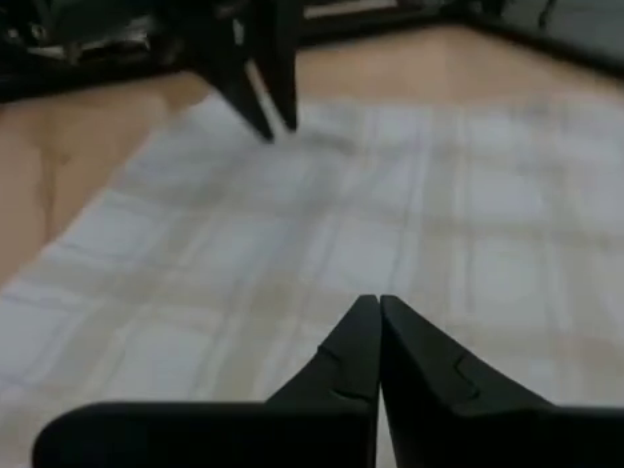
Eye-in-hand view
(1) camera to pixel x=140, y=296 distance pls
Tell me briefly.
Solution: Roughly 0.219 metres from the viewpoint.
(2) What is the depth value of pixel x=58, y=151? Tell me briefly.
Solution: Around 0.354 metres.
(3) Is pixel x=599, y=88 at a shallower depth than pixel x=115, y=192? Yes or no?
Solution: no
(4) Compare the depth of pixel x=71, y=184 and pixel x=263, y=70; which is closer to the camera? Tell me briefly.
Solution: Pixel x=263, y=70 is nearer.
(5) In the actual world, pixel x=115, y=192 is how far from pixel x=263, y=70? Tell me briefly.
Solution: Estimated: 0.130 metres.
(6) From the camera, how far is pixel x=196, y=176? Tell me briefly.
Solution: Pixel x=196, y=176 sits about 0.308 metres away.
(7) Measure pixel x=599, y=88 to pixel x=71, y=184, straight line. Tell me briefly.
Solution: My estimate is 0.451 metres.
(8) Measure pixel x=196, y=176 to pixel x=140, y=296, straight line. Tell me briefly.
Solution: Close to 0.114 metres.
